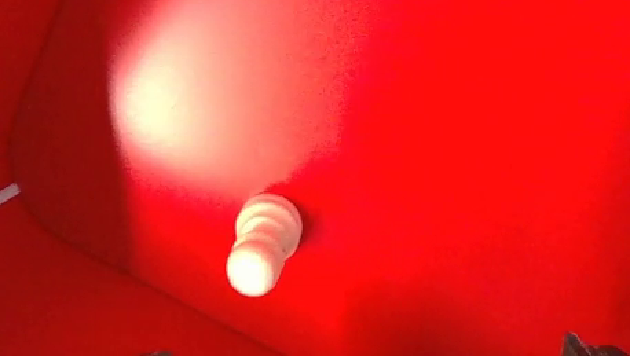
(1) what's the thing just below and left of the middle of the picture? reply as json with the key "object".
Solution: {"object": "pale pawn-like piece with a rounded end"}
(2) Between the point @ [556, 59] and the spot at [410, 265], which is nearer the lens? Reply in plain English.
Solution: It looks like the point @ [556, 59] is nearer.
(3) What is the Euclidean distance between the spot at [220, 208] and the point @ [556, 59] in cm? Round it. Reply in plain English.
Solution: Best guess: 9 cm.
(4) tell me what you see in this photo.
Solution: a small pale object with a rounded end and ridges, a bit like a game pawn, sits on a bright red surface with a patch of glare nearby.
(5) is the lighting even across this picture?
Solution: no, there's a bright washed-out patch toward the upper left.
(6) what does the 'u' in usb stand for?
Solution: universal
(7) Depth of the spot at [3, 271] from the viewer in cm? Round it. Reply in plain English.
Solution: Roughly 14 cm.
